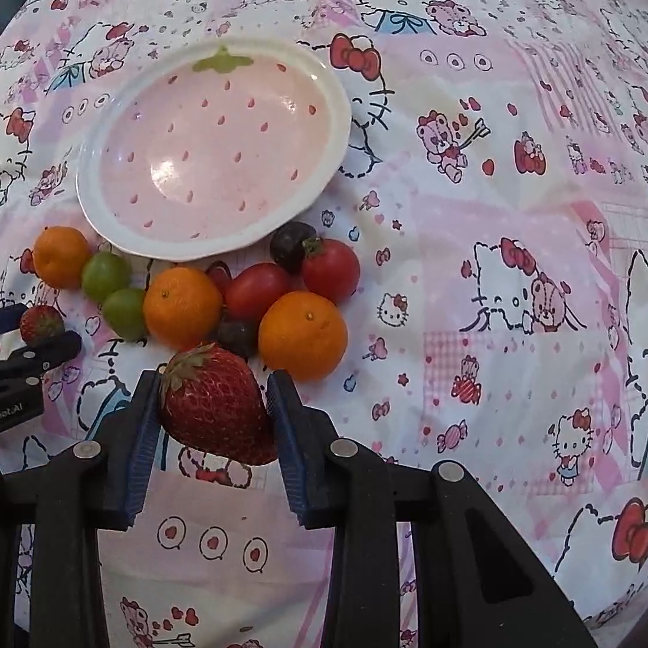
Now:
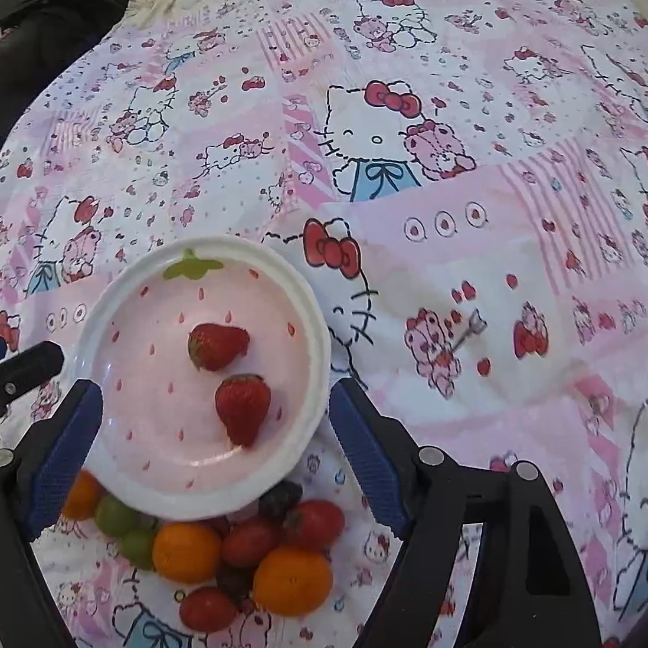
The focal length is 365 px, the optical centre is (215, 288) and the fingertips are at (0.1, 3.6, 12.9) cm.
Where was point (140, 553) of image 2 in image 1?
[129, 309]
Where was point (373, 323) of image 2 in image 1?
[388, 114]
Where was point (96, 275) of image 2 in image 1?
[125, 69]
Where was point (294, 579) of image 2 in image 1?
[311, 315]
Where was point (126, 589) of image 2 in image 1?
[100, 364]
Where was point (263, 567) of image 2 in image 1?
[271, 314]
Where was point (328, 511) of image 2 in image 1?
[345, 254]
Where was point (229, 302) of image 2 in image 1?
[254, 91]
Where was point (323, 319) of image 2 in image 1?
[345, 98]
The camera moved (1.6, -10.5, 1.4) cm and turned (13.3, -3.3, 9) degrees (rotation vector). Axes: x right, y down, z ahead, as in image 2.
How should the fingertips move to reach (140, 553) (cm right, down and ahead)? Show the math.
In image 1: (129, 309)
Lens distortion: too large to triangulate
Depth ≈ 18.6 cm
Right of the camera ≈ -4.8 cm
Down from the camera ≈ 17.1 cm
Offset = (right, down, depth) - fingertips = (-4.8, 17.1, 18.6) - (0.1, 3.6, 12.9) = (-4.9, 13.5, 5.7) cm
Between the fingers? no
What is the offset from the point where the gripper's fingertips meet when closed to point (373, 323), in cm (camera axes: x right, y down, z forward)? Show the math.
In image 1: (388, 114)
Lens distortion: too large to triangulate
Depth ≈ 20.4 cm
Right of the camera ≈ 9.5 cm
Down from the camera ≈ 2.1 cm
Offset = (right, down, depth) - fingertips = (9.5, 2.1, 20.4) - (0.1, 3.6, 12.9) = (9.4, -1.5, 7.5) cm
Between the fingers? no
